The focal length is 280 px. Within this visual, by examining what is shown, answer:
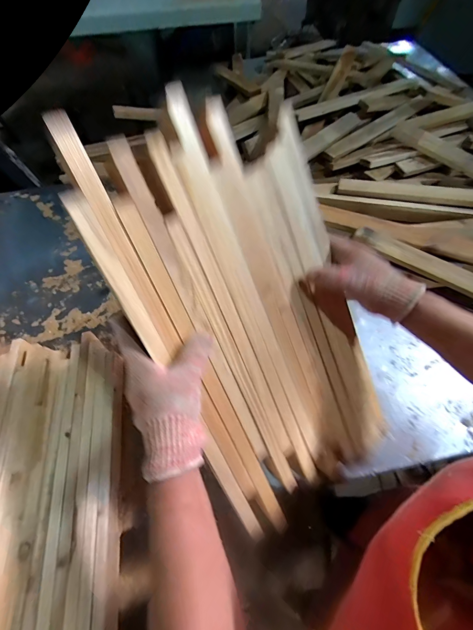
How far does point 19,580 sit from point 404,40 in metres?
2.768

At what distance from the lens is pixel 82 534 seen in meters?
0.457

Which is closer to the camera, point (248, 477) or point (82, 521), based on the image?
point (248, 477)

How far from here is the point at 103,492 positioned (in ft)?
1.595

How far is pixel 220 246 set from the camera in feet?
1.071

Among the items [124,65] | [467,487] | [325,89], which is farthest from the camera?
[124,65]

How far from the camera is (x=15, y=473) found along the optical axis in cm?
50.3

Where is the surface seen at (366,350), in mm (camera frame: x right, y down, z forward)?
(299, 81, 653)

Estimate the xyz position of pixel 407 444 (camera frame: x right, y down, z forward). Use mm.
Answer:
(329, 248, 544)

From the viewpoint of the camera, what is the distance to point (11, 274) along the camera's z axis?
79.7 centimetres

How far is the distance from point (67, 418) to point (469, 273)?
3.087 feet

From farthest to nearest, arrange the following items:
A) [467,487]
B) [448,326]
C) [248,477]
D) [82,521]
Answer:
[82,521], [248,477], [448,326], [467,487]

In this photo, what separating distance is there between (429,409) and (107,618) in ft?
2.150

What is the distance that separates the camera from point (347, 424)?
0.475m

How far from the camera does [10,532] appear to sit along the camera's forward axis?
0.456 m

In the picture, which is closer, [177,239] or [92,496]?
[177,239]

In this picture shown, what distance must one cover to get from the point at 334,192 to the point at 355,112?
1.260 feet

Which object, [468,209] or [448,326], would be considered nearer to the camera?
[448,326]

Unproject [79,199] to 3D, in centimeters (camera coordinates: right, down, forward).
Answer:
(-13.9, -10.2, 25.0)

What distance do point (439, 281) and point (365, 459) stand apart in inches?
18.55

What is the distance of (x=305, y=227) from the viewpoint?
38.3 centimetres

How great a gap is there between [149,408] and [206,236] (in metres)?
0.190

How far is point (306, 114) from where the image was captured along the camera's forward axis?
37.36 inches
